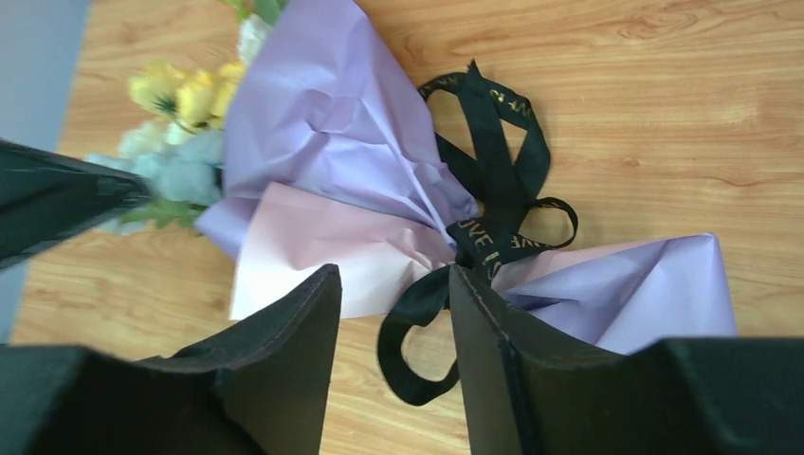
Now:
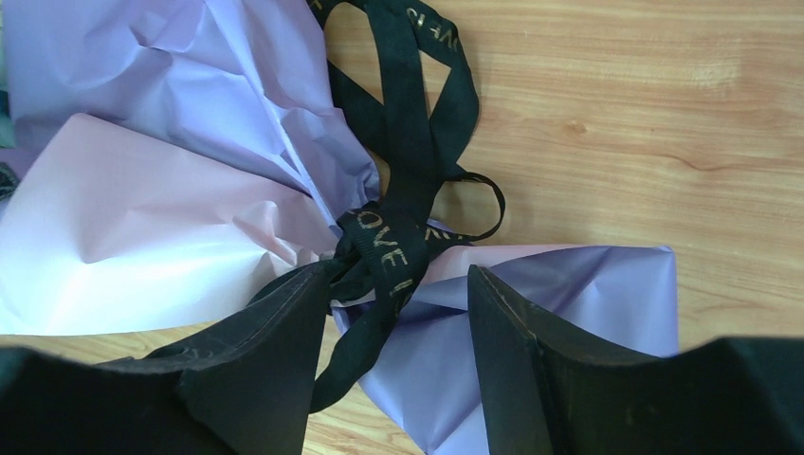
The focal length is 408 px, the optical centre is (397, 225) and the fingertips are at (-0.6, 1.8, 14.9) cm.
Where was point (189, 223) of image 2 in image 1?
[356, 243]
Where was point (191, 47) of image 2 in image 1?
[347, 129]
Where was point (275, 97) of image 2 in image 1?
[406, 156]
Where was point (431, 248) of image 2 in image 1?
[527, 253]
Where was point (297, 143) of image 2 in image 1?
[423, 186]
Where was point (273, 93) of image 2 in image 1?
[404, 154]
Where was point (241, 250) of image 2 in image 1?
[394, 259]
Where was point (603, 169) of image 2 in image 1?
[657, 192]
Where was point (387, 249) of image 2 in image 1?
[488, 253]
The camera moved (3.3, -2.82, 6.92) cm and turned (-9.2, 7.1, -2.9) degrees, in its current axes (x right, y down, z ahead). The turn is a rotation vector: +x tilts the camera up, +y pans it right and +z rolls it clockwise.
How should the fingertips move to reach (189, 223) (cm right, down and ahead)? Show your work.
In image 1: (356, 243)
Lens distortion: small
Without the rotation = (356, 243) rotated by (9.2, -7.1, 2.9) degrees = (304, 173)
Disparity in x = 304 - 189 = 115 px
Pixels from centre = 304 - 397 = -93 px
Depth = (focal length * move right - pixels from centre * move ahead) / disparity = (408 * 3.3 - (-93) * 6.92) / 115 = (1346.4 - (-643.56)) / 115 = 1989.96 / 115 = 17.3 cm
Right of the camera = (x - centre x) * depth / focal length = (189 - 397) * 17.3 / 408 = -8.8 cm
Down from the camera = (y - centre y) * depth / focal length = (223 - 225) * 17.3 / 408 = -0.1 cm
From the fingertips = (right, down, depth) - fingertips = (-8.8, -0.1, 17.3) - (-0.6, 1.8, 14.9) = (-8.2, -1.9, 2.4) cm
Between the fingers? no
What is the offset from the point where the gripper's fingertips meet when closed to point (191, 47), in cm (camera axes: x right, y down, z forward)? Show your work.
In image 1: (347, 129)
Lens distortion: small
Without the rotation = (347, 129) rotated by (9.2, -7.1, 2.9) degrees = (297, 49)
Disparity in x = 297 - 191 = 106 px
Pixels from centre = 297 - 397 = -100 px
Depth = (focal length * move right - pixels from centre * move ahead) / disparity = (408 * 3.3 - (-100) * 6.92) / 106 = (1346.4 - (-692)) / 106 = 2038.4 / 106 = 19.2 cm
Right of the camera = (x - centre x) * depth / focal length = (191 - 397) * 19.2 / 408 = -9.7 cm
Down from the camera = (y - centre y) * depth / focal length = (47 - 225) * 19.2 / 408 = -8.4 cm
From the fingertips = (right, down, depth) - fingertips = (-9.7, -8.4, 19.2) - (-0.6, 1.8, 14.9) = (-9.1, -10.2, 4.3) cm
Between the fingers? no
